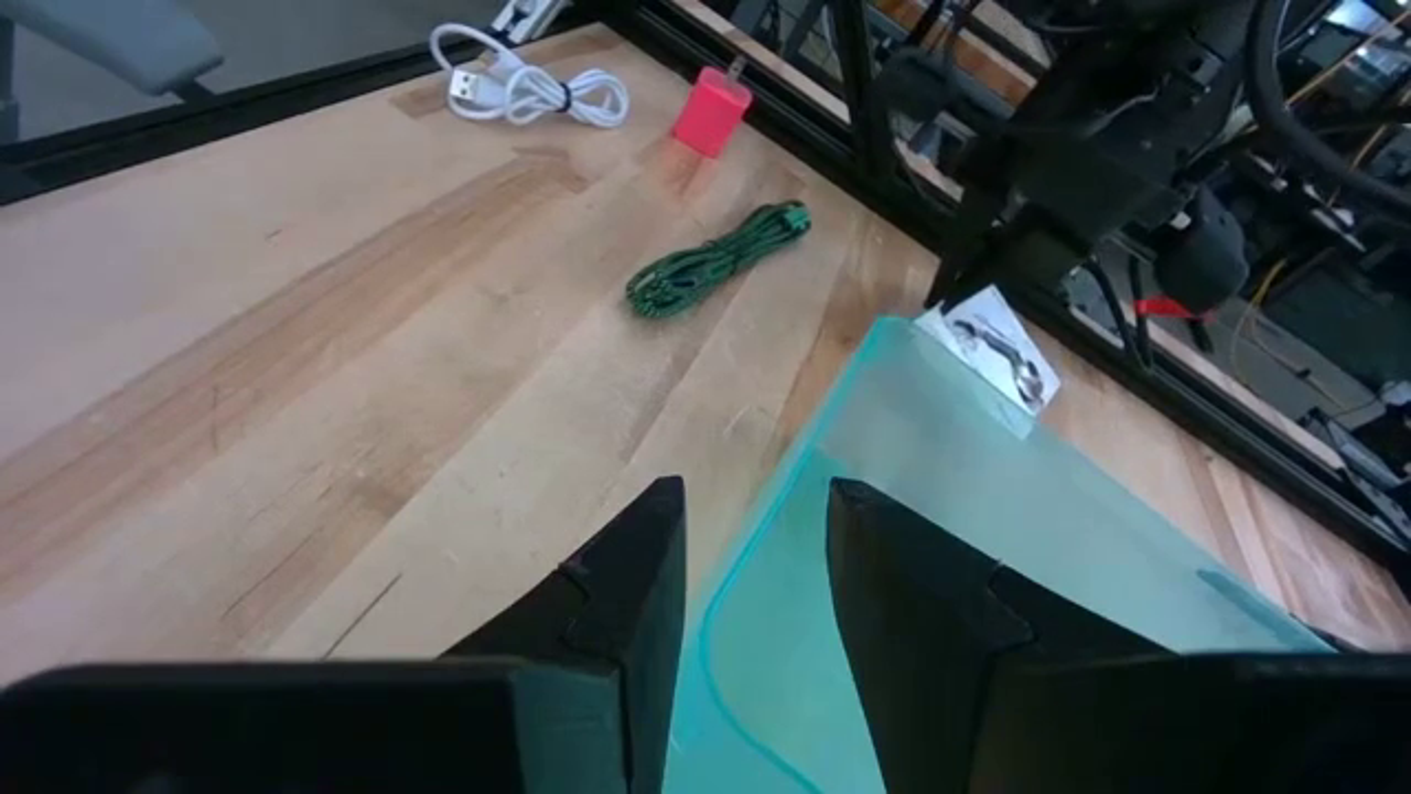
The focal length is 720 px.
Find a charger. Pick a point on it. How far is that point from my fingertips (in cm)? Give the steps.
Where the fingertips would meet: at (772, 515), depth ≈ 10.9 cm
Charger: at (512, 91), depth ≈ 34.4 cm
Ahead = object depth − fingertip depth = 34.4 − 10.9 = 23.5 cm
Right of the fingertips ≈ -10.2 cm
Down from the fingertips ≈ -16.3 cm
Straight-line distance = √(ahead² + right² + down²) = √(23.5² + (-10.2)² + (-16.3)²) = 30.4 cm
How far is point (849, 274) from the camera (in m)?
0.433
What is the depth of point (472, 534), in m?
0.206
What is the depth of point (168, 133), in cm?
24.7
